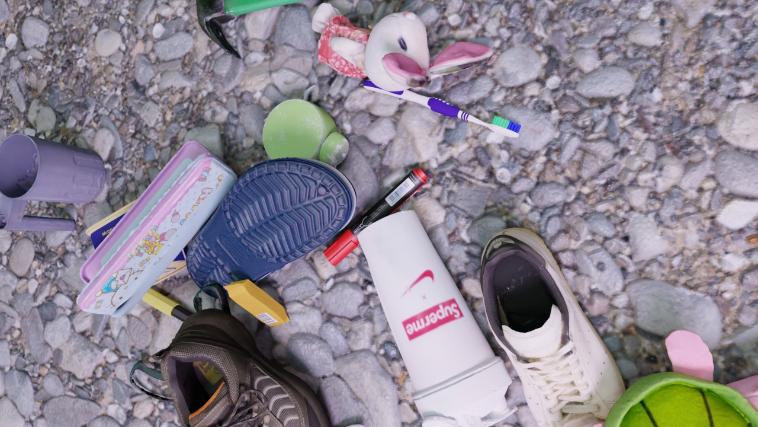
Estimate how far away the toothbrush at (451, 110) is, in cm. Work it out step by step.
Edge pixels: (364, 80), (518, 131)
True size across the line of sight ~ 17.6 cm
Size in pixels = sqrt((518 - 364)**2 + (131 - 80)**2) = 162 px
Focal length ~ 540 px
Depth = focal length * true size / size in pixels = 540 * 17.6 / 162 = 58.7 cm
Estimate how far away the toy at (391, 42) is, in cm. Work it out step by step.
Edge pixels: (314, 31), (492, 49)
True size across the line of sight ~ 18.8 cm
Size in pixels = sqrt((492 - 314)**2 + (49 - 31)**2) = 179 px
Depth = focal length * true size / size in pixels = 540 * 18.8 / 179 = 56.7 cm
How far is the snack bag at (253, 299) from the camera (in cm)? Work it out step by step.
Edge pixels: (231, 283), (285, 323)
True size across the line of sight ~ 7.6 cm
Size in pixels = sqrt((285 - 231)**2 + (323 - 283)**2) = 67 px
Depth = focal length * true size / size in pixels = 540 * 7.6 / 67 = 61.3 cm
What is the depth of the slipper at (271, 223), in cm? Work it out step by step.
Edge pixels: (187, 270), (348, 180)
True size across the line of sight ~ 20.8 cm
Size in pixels = sqrt((348 - 187)**2 + (270 - 180)**2) = 184 px
Depth = focal length * true size / size in pixels = 540 * 20.8 / 184 = 61.0 cm
